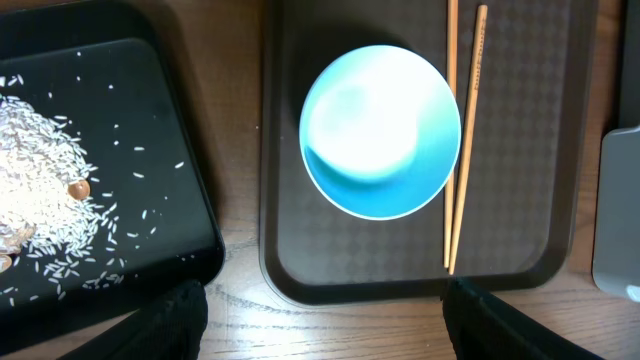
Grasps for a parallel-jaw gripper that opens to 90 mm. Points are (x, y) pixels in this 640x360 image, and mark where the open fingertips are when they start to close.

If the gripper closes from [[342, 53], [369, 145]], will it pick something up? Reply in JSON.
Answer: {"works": true}

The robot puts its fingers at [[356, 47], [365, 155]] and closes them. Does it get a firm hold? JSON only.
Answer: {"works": true}

